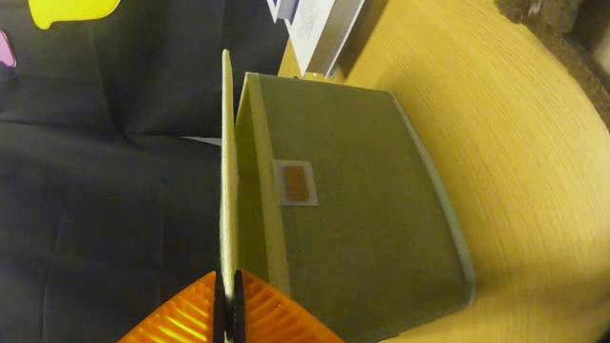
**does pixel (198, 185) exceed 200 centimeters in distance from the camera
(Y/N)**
N.

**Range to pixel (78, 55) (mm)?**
Approximately 690 millimeters.

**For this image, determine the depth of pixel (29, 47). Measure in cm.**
Approximately 60.3 centimeters.

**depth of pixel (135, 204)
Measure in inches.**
Approximately 34.7 inches.

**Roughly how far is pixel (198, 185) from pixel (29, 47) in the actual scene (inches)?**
Approximately 30.8 inches.

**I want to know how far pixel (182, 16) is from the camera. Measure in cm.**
Approximately 66.4 centimeters.

